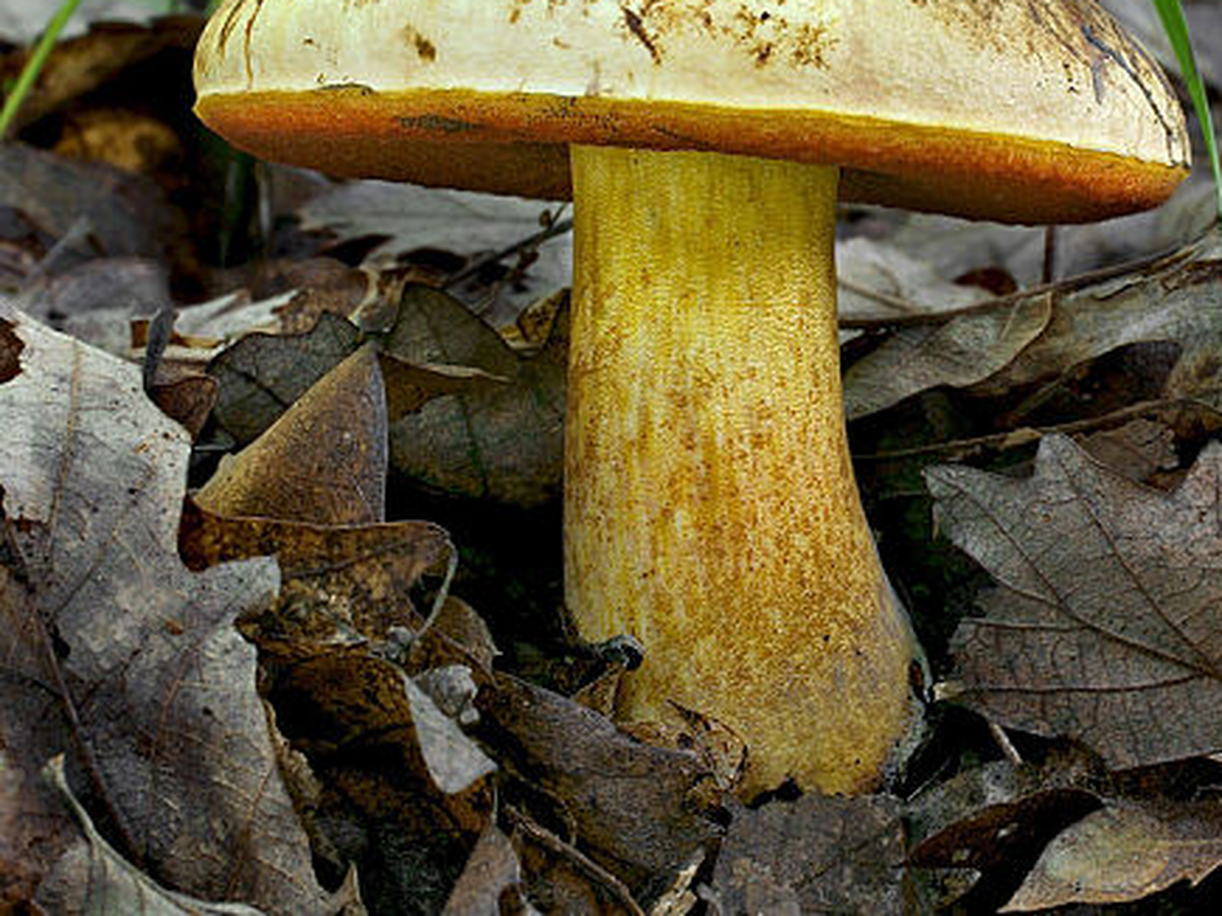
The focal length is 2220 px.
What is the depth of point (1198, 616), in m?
0.261
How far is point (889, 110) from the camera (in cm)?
23.3
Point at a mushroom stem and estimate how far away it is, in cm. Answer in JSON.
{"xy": [723, 467], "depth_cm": 27.3}
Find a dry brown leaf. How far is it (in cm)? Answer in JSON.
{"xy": [1136, 616], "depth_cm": 26.3}
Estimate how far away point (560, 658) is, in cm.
27.5
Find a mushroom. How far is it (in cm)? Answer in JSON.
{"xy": [700, 192], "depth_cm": 26.8}
